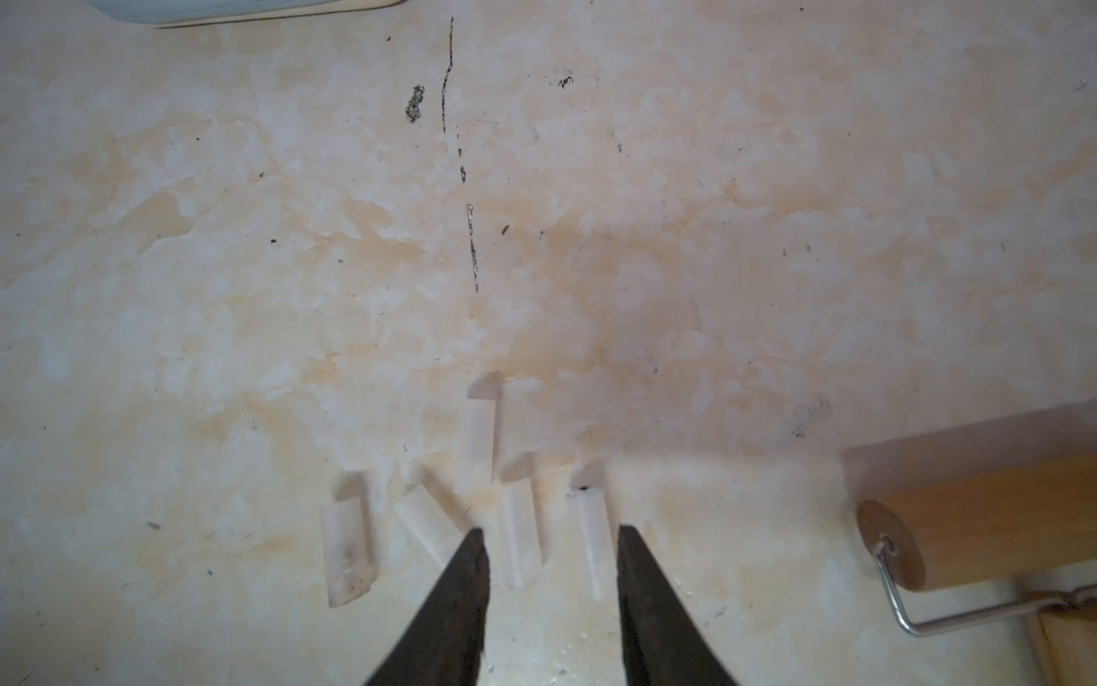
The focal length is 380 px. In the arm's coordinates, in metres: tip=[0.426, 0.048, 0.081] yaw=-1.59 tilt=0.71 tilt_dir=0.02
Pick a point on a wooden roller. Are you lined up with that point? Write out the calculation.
Wooden roller: at (980, 522)
Going straight down, the gripper lands at: (560, 508)
Error right in the picture ≈ 0.142 m
Error up in the picture ≈ 0.002 m
Picture right, in the arm's axes = (cos(yaw), sin(yaw)) = (cos(-1.59), sin(-1.59)) = (-0.019, -1.000)
Picture up, in the arm's axes = (-sin(yaw), cos(yaw)) = (1.000, -0.019)
Move = error right * picture right + error up * picture up = 0.142 * (-0.019, -1.000) + 0.002 * (1.000, -0.019) = (-0.001, -0.142) m
New position = tip + move = (0.426, 0.048) + (-0.001, -0.142) = (0.425, -0.094) m
Length of the move = sqrt((-0.001)^2 + (-0.142)^2) = 0.142 m
Lined up (within 0.02 m)? 0.142 >= 0.02, so no
